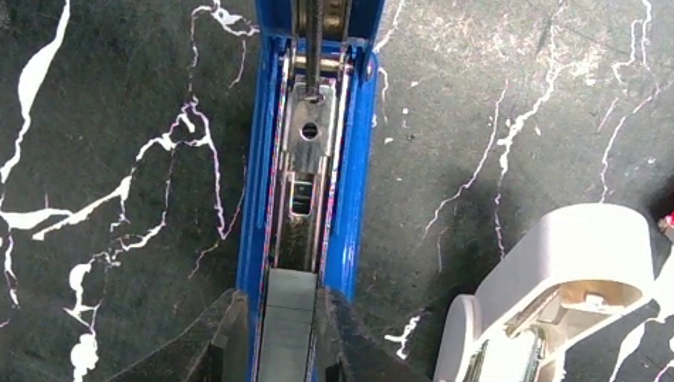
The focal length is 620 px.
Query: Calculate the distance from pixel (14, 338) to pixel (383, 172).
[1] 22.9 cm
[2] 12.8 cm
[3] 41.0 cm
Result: [2]
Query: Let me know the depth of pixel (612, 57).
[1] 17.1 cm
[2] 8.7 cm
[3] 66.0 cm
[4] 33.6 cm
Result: [1]
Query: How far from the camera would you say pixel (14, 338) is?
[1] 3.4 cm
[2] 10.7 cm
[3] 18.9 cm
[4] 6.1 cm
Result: [3]
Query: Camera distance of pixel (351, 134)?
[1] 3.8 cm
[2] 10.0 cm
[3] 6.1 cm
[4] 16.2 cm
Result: [4]
